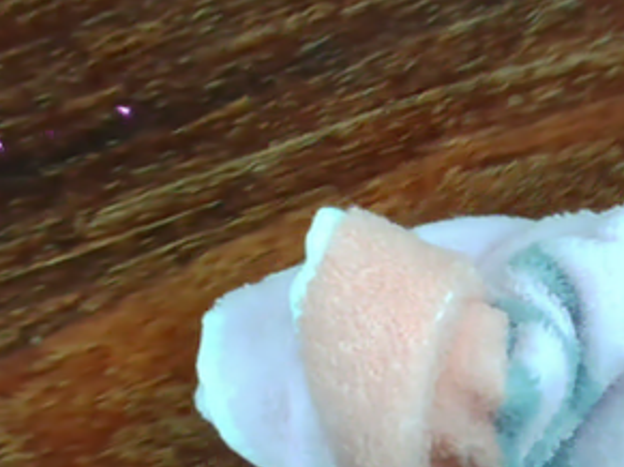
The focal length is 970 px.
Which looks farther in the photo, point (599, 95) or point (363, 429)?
point (599, 95)

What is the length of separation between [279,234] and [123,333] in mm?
57

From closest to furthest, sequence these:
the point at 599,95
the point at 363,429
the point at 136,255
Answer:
1. the point at 363,429
2. the point at 599,95
3. the point at 136,255

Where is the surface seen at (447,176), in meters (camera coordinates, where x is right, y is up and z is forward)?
(0.041, 0.017, 0.290)

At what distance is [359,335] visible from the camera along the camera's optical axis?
0.17 metres

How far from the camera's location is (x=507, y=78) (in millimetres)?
287

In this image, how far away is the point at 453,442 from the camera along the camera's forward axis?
0.17 metres

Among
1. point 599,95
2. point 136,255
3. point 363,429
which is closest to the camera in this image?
point 363,429

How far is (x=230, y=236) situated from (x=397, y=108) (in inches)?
2.53

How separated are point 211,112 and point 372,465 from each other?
0.522 feet

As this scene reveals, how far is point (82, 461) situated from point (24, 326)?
0.04m

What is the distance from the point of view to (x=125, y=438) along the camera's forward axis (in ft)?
1.00

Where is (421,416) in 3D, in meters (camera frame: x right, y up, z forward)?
(0.019, -0.032, 0.167)

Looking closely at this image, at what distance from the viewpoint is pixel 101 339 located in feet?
1.00

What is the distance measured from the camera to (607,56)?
0.927 ft

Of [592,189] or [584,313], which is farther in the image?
[592,189]

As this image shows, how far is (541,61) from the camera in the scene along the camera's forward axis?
0.28 metres

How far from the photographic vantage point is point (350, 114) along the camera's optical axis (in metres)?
0.29

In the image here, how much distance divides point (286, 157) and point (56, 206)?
7.2 cm

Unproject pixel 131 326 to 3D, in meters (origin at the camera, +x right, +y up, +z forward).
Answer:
(-0.055, -0.029, 0.305)

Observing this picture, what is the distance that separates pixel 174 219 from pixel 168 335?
0.04m

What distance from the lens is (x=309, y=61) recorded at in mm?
296

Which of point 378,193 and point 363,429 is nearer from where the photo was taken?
point 363,429
